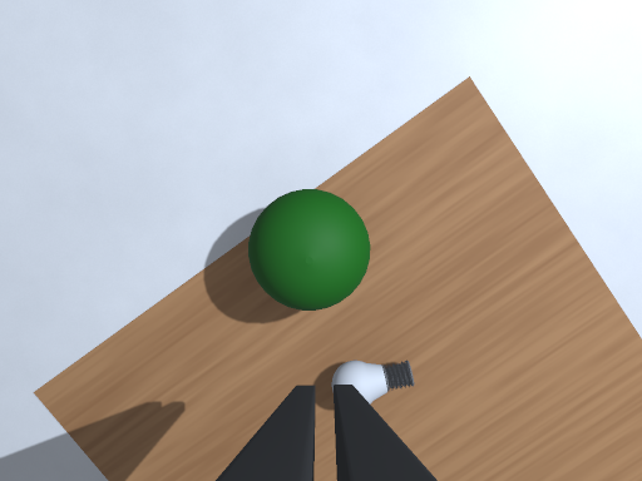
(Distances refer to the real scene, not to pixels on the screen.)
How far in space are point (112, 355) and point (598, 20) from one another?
303 mm

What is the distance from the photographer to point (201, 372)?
28.8 centimetres

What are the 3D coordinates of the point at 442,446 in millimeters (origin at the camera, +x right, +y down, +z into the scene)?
(67, 114, 296)

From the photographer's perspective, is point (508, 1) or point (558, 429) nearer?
point (508, 1)

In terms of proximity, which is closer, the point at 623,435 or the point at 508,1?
the point at 508,1

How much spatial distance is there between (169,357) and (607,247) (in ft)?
0.786

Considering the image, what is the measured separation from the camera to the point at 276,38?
0.265m

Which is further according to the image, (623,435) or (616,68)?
(623,435)

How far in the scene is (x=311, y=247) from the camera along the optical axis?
0.222 meters

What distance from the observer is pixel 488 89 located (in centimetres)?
27.1

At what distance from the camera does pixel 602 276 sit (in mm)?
285

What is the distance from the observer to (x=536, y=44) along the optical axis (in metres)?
0.268

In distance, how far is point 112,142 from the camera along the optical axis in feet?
0.889

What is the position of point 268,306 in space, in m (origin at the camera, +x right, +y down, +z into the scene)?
(-0.028, 0.035, 0.283)

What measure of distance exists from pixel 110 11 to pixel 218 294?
0.493 ft

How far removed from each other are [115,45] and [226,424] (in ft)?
0.671

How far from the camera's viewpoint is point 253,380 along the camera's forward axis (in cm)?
28.9
